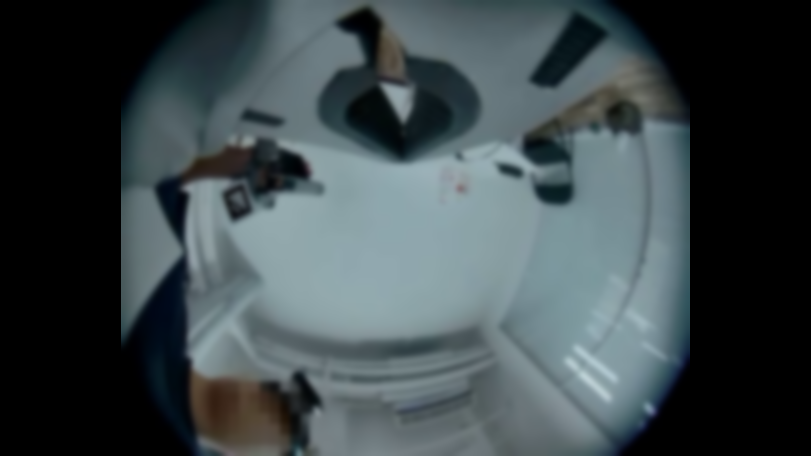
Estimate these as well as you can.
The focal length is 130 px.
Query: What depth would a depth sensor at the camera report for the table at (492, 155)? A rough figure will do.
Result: The camera is 0.6 m from the table at (492, 155).
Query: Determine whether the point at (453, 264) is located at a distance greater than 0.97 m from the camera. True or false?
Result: True.
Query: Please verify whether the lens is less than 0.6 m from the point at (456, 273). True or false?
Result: False.
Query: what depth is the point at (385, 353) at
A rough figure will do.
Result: 1.4 m from the camera.
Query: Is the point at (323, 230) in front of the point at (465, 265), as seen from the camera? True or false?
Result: True.
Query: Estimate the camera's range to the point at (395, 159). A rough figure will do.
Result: The point at (395, 159) sits about 0.1 m away.
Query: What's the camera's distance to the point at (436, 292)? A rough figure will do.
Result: 1.3 m, roughly.
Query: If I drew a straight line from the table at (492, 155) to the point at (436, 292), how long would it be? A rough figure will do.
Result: That's roughly 1.3 m.
